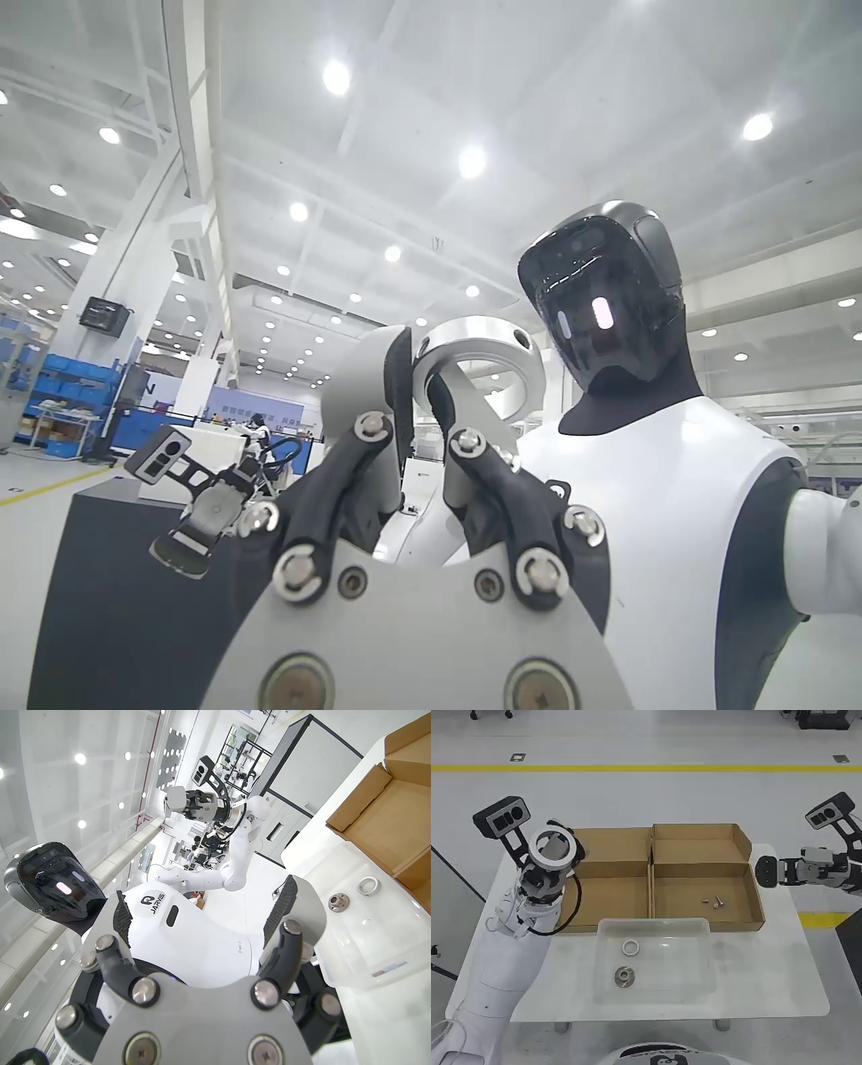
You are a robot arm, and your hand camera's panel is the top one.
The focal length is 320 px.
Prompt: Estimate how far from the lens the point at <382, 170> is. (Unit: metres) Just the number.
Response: 4.590

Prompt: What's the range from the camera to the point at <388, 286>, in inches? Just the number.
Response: 279.8

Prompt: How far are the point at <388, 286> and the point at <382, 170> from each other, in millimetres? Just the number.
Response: 2762

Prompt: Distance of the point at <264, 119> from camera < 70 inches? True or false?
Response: False

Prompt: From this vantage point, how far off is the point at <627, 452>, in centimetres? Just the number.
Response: 30.6

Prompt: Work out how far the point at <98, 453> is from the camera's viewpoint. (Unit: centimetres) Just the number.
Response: 484.9

